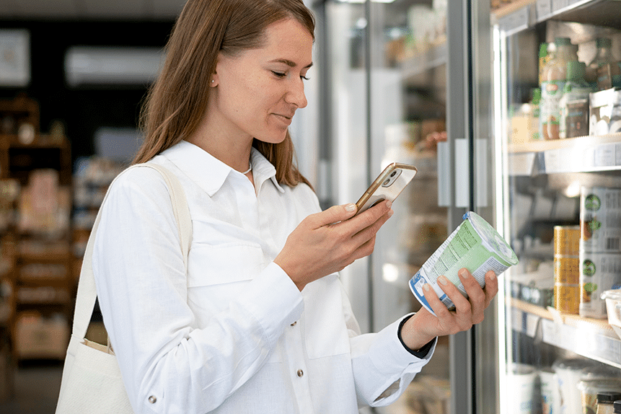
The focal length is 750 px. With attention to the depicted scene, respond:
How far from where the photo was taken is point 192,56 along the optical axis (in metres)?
1.33

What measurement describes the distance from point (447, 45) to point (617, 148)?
2.33ft

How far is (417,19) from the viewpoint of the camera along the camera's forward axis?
3.25 m

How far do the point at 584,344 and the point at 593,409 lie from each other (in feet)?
0.82

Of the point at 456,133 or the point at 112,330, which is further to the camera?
the point at 456,133

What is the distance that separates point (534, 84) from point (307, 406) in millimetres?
1173

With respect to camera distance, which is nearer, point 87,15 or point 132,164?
point 132,164

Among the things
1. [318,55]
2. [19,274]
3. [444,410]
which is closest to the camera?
[444,410]

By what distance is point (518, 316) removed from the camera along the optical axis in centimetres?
201

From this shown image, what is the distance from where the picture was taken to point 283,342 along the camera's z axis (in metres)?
1.32

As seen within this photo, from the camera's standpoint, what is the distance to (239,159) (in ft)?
4.69

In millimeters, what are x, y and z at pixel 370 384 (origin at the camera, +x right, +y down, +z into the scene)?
(113, 335, 1406)

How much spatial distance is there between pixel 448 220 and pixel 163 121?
1005mm

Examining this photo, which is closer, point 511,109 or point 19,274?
point 511,109

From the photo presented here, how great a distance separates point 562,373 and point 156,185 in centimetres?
129

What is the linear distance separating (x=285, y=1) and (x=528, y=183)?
1014mm

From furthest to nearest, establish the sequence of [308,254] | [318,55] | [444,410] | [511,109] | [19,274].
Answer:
[19,274] → [318,55] → [444,410] → [511,109] → [308,254]

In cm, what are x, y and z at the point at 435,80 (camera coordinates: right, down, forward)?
(53, -54, 316)

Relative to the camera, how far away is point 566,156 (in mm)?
1745

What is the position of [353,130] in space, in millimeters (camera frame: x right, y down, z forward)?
(211, -377, 3683)

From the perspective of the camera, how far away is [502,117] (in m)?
2.03

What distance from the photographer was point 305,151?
4.16 metres

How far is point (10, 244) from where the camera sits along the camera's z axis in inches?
292
